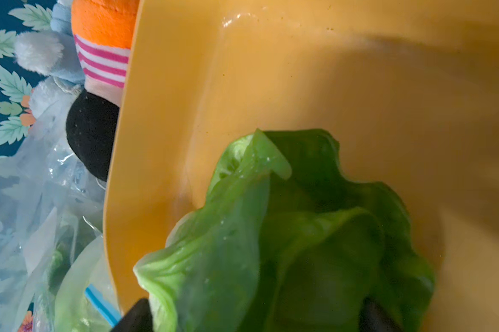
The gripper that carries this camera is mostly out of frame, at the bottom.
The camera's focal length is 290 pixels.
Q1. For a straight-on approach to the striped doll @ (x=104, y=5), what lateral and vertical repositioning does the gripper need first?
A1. Centering the claw on the striped doll @ (x=104, y=5) means moving it 4.3 inches left and 3.3 inches up.

